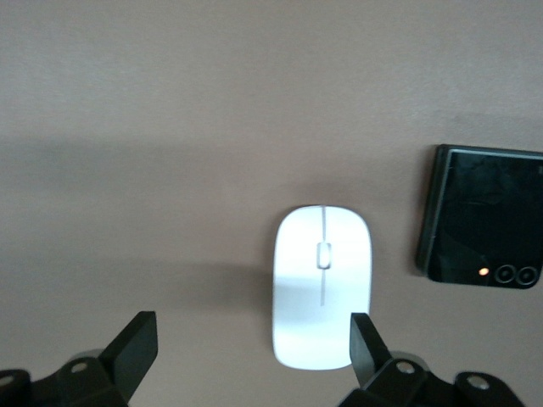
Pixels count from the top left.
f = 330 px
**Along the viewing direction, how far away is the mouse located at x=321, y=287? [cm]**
19.3

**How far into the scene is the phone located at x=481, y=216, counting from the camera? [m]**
0.192

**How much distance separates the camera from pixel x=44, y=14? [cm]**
18.4

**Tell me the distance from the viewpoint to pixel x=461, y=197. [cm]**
19.0

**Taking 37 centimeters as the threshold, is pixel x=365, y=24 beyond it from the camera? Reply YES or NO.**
NO

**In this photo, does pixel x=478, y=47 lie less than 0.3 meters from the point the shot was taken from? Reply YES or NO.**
YES

